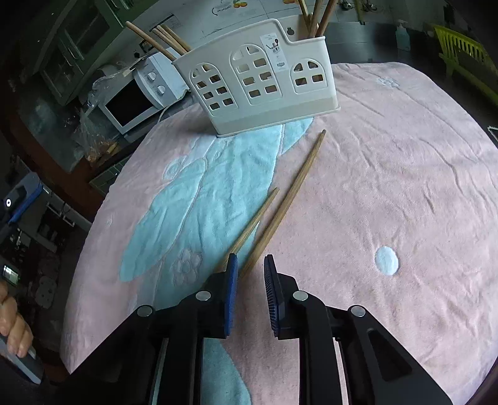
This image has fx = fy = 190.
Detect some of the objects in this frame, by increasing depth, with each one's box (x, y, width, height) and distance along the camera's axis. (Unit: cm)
wooden chopstick: [216, 188, 63, 84], 15.9 cm
white plastic basket: [173, 16, 166, 120], 18.7 cm
white microwave oven: [99, 52, 89, 82], 57.1 cm

